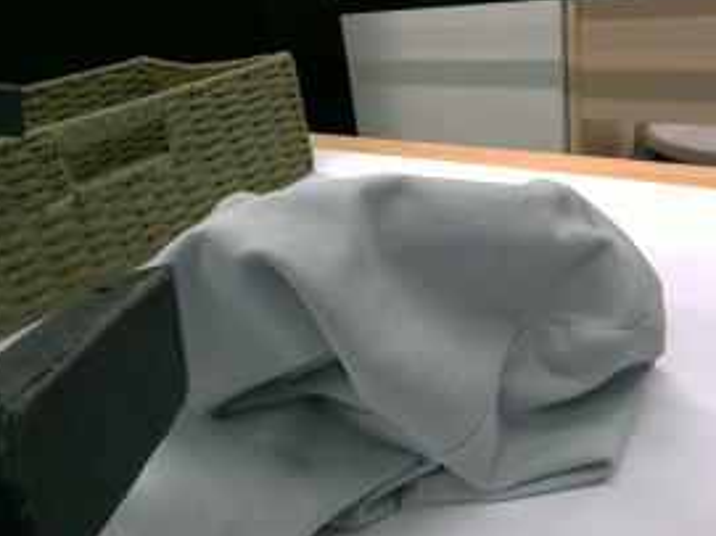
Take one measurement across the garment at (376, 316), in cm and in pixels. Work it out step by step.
Physical size: about 13.4 cm
Endpoints: (376, 175), (376, 521)
Size in the image = 521 - 175 = 346 px
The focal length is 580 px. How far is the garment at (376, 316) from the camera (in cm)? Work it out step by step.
Depth = focal length * physical size / size in the image = 580 * 13.4 / 346 = 22.5 cm
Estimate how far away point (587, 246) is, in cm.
23.9
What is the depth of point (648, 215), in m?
0.409
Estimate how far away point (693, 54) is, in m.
1.357
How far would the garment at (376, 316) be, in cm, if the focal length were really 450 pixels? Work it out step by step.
Depth = focal length * physical size / size in the image = 450 * 13.4 / 346 = 17.4 cm
